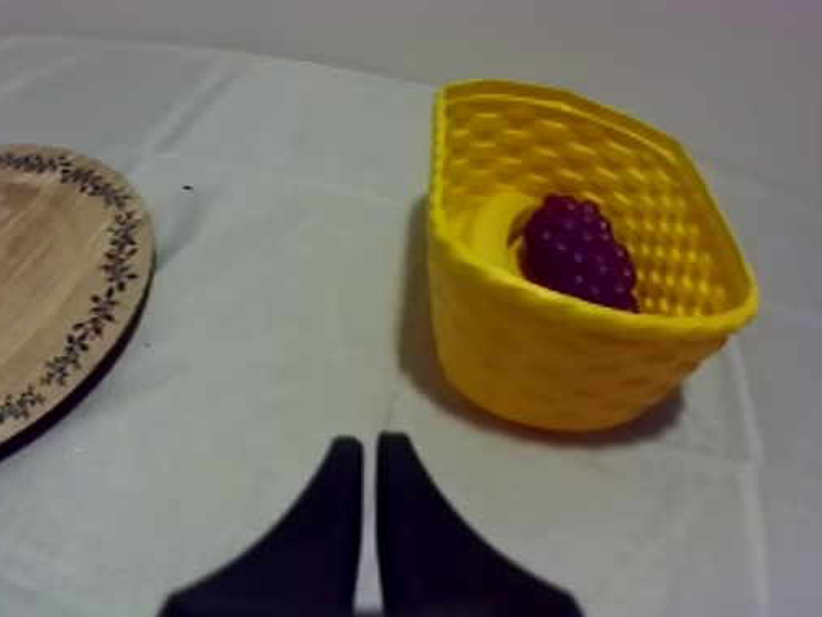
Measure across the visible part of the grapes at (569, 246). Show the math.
Real size ≈ 7.3 cm
Endpoints: (524, 235), (631, 262)
Size in the image = √((631 - 524)² + (262 - 235)²) = 110 px
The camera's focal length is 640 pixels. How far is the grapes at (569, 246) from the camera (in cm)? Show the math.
Depth = focal length · real size / size in the image = 640 · 7.3 / 110 = 42.5 cm
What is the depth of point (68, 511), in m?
0.258
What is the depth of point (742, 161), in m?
0.616
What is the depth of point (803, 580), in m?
0.286
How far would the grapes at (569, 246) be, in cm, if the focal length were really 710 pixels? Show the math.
Depth = focal length · real size / size in the image = 710 · 7.3 / 110 = 47.1 cm
